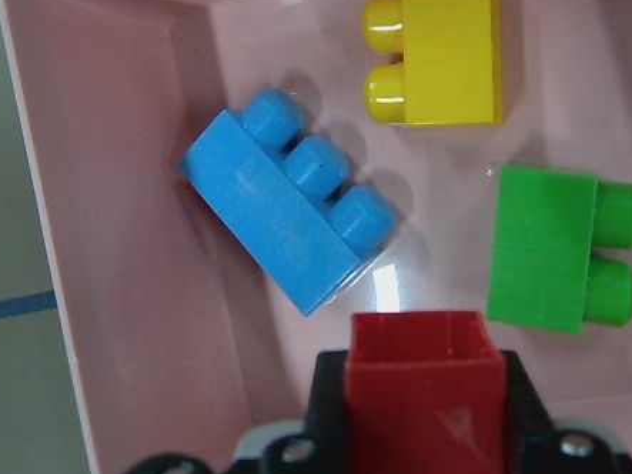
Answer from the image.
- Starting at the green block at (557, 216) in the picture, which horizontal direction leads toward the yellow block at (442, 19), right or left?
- Left.
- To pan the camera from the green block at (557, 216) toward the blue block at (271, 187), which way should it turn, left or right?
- Left.
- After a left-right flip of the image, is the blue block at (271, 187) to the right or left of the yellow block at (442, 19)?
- Right.
